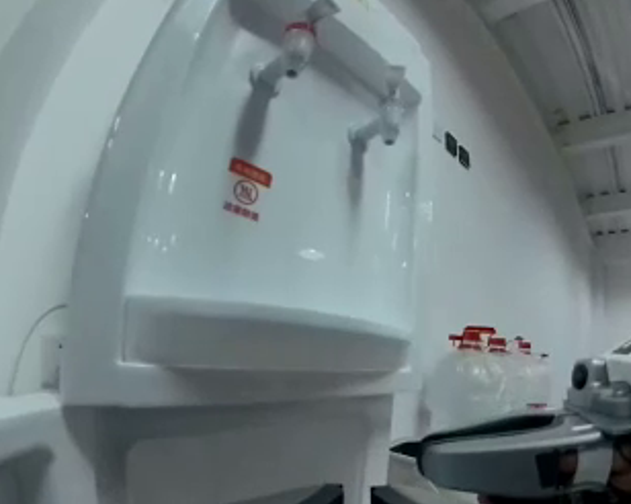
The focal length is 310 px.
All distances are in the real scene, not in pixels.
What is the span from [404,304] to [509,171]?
1.871 metres

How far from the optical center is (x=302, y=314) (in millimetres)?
172

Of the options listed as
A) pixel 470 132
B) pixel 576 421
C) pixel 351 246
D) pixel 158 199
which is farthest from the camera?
pixel 470 132

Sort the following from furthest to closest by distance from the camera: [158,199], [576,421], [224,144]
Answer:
[224,144], [158,199], [576,421]

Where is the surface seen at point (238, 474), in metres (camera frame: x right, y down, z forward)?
(-0.066, 0.170, 0.199)

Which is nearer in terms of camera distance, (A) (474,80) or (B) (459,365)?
(B) (459,365)

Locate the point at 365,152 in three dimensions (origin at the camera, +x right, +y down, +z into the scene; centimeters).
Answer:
(5.1, -10.7, 33.0)

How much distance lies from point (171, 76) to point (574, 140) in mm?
3676

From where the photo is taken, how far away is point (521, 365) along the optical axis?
0.937 metres

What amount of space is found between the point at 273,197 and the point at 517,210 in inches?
77.52

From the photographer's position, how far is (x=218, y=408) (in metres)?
0.202

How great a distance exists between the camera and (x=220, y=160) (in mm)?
228

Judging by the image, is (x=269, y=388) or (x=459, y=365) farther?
(x=459, y=365)

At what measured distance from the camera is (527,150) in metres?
2.037

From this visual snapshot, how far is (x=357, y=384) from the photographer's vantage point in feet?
0.742

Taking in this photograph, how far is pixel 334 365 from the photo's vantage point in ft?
0.683

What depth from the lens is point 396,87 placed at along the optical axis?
298 millimetres

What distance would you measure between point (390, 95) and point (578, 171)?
4.177 metres

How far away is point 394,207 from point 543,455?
10.75 inches

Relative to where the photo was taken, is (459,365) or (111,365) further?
(459,365)

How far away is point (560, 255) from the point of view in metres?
2.350

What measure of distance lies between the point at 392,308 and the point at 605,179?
4.538 metres

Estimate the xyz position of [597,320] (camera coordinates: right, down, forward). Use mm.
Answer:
(4201, 776, 3444)
